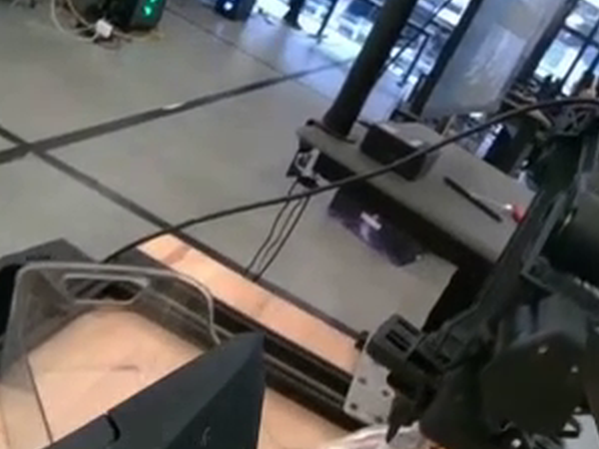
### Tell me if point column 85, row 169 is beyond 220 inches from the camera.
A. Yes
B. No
B

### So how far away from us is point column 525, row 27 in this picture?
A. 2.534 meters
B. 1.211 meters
B

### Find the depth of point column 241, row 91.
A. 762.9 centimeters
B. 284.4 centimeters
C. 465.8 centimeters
C

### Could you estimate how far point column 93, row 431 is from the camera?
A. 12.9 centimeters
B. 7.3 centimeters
B

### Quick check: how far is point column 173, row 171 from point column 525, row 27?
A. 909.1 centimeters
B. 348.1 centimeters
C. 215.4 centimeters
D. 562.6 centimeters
C

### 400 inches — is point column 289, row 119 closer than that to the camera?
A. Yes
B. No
A

